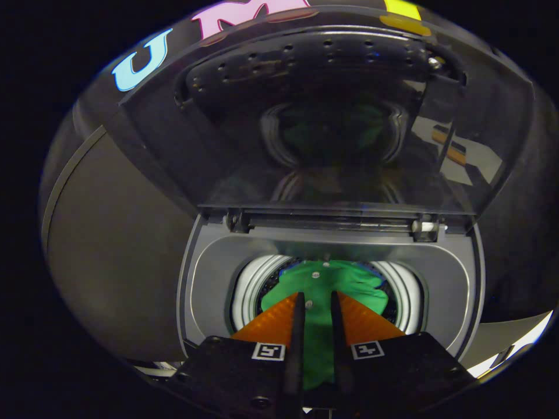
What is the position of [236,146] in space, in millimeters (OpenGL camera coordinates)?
(-36, 57, -142)

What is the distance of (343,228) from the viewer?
7.66 inches

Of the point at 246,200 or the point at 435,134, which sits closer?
the point at 435,134

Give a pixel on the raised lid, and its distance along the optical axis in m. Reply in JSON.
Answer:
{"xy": [325, 116], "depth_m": 0.104}

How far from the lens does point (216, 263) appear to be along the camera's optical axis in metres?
0.246

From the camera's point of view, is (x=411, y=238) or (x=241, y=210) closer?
(x=411, y=238)

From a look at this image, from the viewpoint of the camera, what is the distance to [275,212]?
0.700 ft

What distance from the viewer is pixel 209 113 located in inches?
4.63

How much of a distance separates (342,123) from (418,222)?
14.2 centimetres

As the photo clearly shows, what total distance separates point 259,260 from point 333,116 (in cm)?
23.4

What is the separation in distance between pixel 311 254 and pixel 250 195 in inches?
4.28

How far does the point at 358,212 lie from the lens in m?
0.177

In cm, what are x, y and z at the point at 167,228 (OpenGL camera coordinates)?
(-17.0, -2.9, -25.1)

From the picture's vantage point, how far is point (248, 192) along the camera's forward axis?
0.628ft

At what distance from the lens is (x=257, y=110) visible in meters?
0.110

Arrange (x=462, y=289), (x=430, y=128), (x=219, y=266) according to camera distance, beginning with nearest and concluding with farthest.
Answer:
(x=430, y=128) < (x=462, y=289) < (x=219, y=266)

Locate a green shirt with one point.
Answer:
(342, 288)

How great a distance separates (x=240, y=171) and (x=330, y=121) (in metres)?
0.092

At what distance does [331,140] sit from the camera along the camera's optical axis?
0.389 feet
